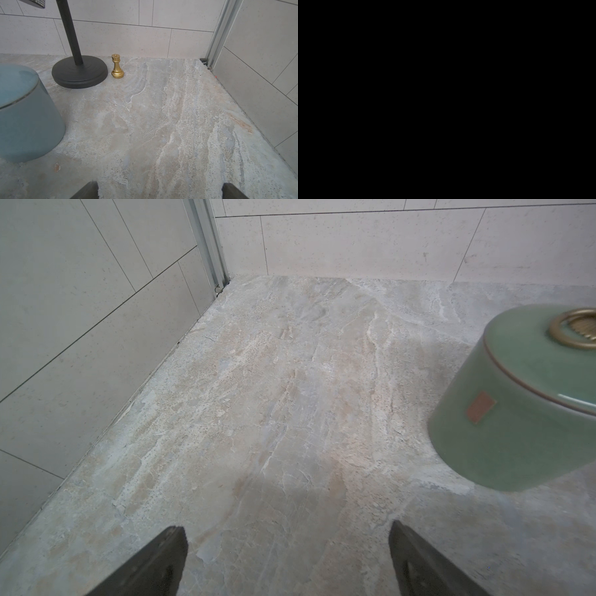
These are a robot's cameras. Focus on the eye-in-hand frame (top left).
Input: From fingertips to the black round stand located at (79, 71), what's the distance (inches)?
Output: 11.6
